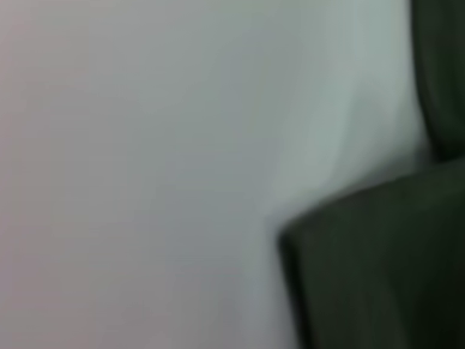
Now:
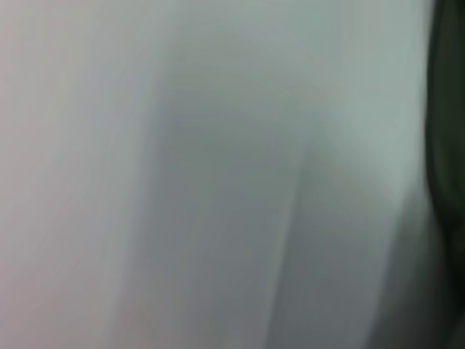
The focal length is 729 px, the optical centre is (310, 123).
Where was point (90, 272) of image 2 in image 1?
out of view
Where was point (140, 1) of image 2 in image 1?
out of view
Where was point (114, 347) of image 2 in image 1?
out of view
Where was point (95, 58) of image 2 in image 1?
out of view
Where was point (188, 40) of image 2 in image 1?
out of view
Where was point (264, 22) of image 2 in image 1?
out of view
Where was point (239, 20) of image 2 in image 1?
out of view
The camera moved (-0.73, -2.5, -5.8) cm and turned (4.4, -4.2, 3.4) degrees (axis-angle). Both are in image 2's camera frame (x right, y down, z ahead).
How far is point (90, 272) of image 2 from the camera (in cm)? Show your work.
Match in image 1: out of view, so can't triangulate
Depth ≈ 16.9 cm
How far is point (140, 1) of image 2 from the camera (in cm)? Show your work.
Match in image 1: out of view, so can't triangulate
Depth ≈ 19.6 cm
